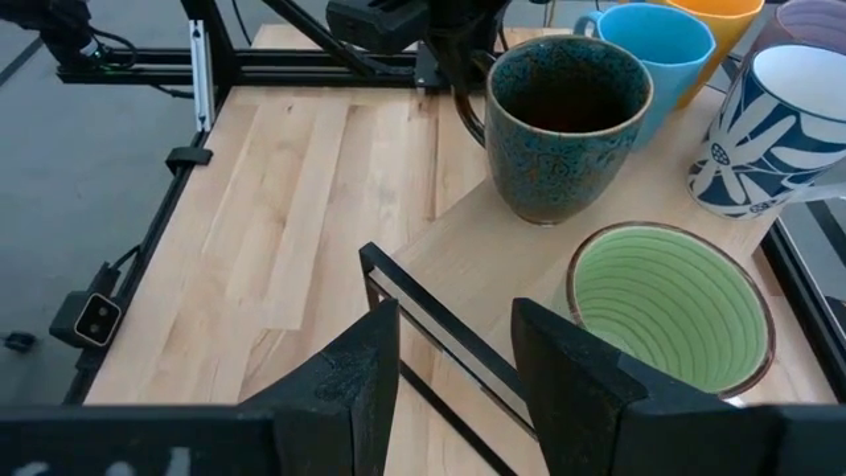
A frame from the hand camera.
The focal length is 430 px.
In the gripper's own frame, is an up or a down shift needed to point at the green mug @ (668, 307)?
down
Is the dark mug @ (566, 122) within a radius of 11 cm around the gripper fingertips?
no
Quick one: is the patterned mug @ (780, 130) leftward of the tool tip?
no
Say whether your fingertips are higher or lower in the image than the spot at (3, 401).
higher
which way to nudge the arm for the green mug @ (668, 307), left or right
right
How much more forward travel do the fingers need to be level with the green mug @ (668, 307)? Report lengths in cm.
10.3
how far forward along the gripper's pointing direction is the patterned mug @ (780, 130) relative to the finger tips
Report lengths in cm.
18.3
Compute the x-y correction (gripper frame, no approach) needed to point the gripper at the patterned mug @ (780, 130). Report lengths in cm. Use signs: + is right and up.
(22.0, 2.7)
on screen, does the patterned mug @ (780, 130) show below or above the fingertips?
above
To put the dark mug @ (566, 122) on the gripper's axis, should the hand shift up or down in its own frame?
up
